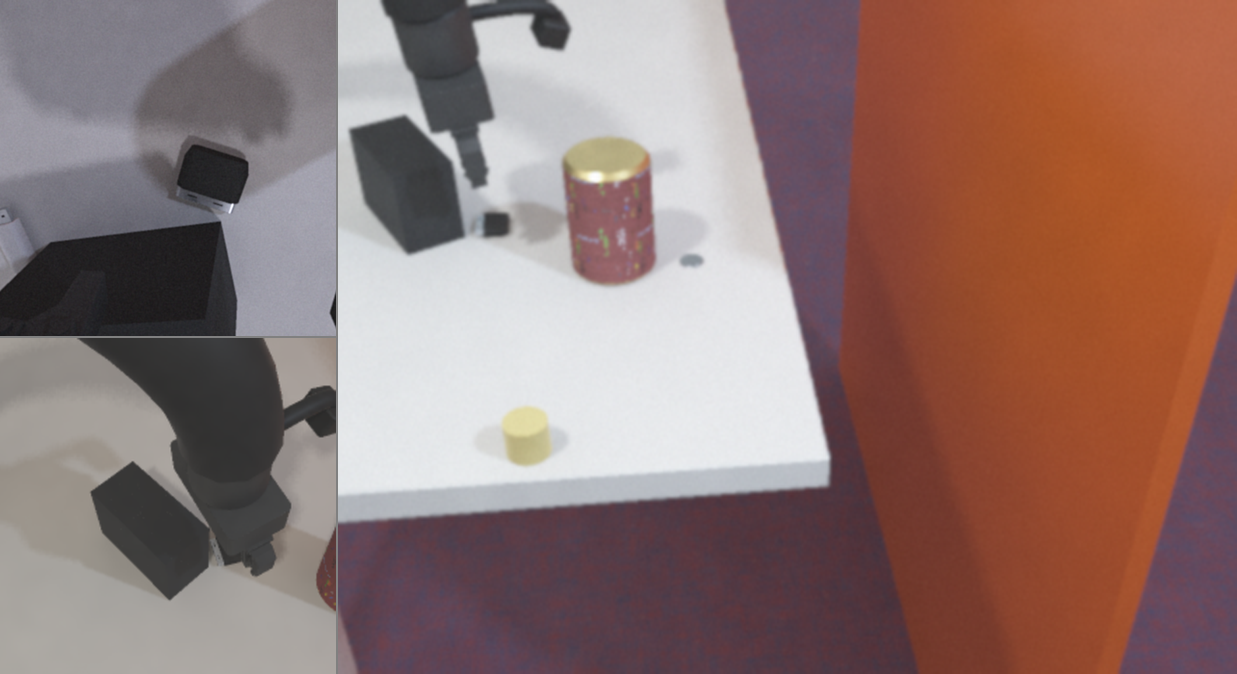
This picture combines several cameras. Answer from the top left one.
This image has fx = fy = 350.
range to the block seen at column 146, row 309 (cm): 13.7
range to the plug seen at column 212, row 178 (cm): 17.8
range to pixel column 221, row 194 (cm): 18.0
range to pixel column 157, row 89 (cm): 18.1
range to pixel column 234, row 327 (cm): 18.3
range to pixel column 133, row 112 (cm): 18.7
